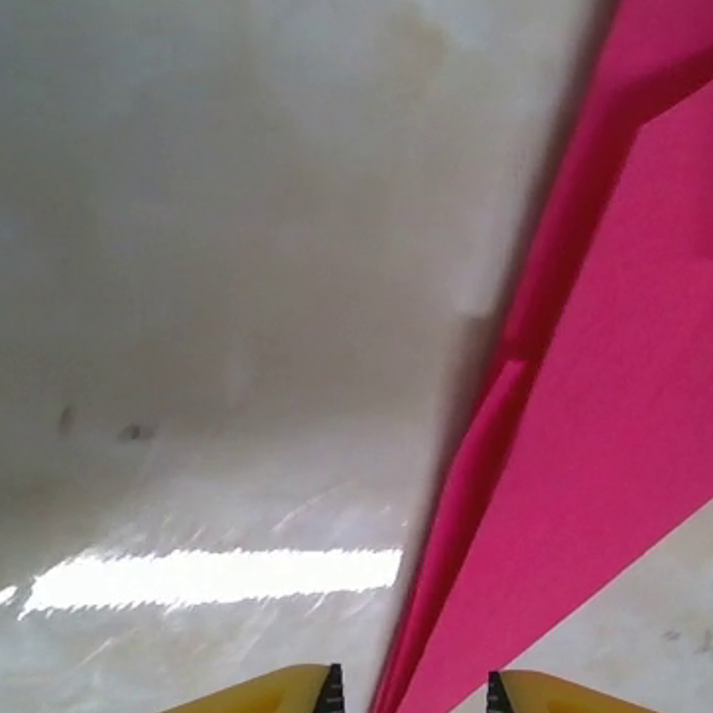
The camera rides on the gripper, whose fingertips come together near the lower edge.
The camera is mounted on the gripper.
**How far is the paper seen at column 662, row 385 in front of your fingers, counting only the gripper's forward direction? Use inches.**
Roughly 3.0 in

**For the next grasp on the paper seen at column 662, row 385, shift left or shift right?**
Right

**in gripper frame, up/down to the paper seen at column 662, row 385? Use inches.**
Up by 0.4 in

